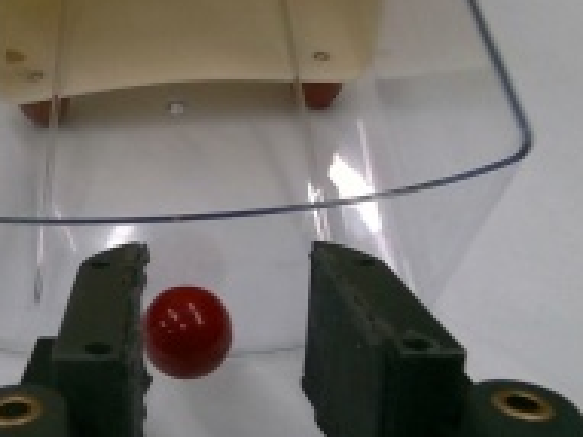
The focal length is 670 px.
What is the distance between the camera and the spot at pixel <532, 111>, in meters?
~0.241 meters.
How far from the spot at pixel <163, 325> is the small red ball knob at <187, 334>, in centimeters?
~0.6 centimeters.
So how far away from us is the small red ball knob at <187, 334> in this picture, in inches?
~4.5 inches.
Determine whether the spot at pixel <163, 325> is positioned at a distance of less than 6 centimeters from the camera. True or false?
False.
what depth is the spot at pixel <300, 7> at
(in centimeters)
~24.3 centimeters.
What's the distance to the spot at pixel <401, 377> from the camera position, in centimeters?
~7.3 centimeters.
